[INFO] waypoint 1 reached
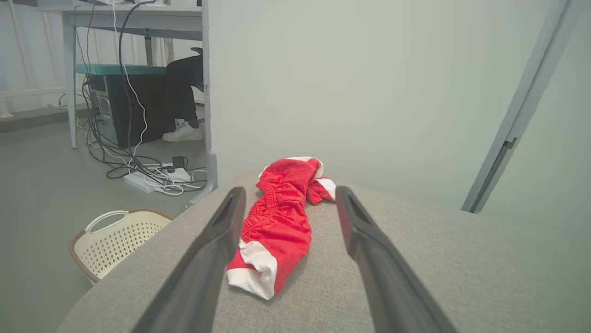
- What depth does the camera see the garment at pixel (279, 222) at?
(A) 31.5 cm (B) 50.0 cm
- A
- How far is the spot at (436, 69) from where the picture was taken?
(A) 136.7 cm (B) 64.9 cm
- B
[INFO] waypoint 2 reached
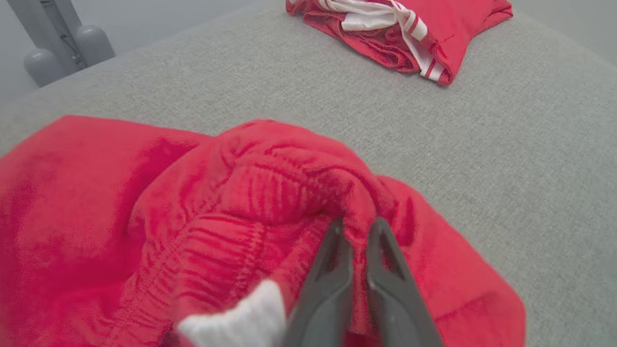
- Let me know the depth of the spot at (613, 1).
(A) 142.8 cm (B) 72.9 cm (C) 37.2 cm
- B
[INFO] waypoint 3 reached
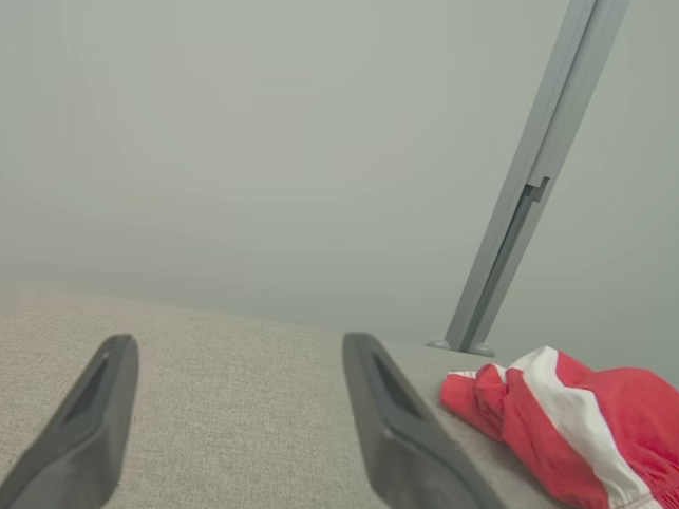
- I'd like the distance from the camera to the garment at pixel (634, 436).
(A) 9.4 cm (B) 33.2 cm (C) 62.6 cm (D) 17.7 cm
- B
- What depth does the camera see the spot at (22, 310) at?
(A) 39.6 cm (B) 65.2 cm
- A
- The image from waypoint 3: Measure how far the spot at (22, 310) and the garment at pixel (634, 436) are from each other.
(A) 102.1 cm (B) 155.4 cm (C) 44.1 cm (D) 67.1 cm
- C
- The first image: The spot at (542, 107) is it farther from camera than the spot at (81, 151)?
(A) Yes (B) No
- B
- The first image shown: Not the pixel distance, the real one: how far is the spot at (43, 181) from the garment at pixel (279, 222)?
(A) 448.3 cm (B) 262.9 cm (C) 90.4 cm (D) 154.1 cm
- D
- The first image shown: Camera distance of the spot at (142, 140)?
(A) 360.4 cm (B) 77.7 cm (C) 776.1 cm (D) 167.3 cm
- D
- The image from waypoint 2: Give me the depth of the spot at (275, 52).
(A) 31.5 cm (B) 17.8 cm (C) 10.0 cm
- A
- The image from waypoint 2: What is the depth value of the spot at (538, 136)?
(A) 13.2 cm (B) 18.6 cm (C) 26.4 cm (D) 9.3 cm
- C
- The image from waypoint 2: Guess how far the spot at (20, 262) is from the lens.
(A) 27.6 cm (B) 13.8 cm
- B
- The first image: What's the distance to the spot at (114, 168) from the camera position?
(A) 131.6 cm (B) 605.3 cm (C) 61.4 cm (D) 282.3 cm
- A
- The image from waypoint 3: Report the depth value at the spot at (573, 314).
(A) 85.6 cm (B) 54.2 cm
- A
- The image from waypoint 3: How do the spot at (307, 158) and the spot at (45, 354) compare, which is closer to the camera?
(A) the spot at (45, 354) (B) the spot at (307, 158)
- A
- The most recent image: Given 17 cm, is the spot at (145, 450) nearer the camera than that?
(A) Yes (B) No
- B
